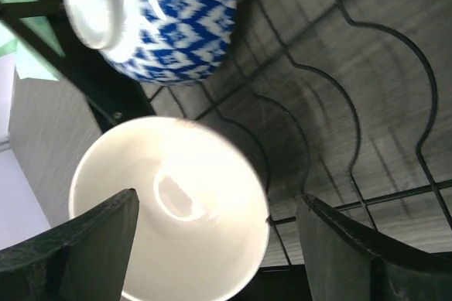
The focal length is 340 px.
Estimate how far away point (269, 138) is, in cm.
23.3
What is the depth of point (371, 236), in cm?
9.2
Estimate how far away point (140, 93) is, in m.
0.274
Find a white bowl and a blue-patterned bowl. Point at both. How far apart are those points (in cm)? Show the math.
White bowl: pixel (162, 156), depth ~ 21.7 cm
Blue-patterned bowl: pixel (150, 14), depth ~ 17.2 cm
Gap in the image plane ~ 7.3 cm
Depth gap = 21.7 - 17.2 = 4.5 cm
Total distance = sqrt(gap in the image plane**2 + depth gap**2) = sqrt(7.3**2 + 4.5**2) = 8.6 cm
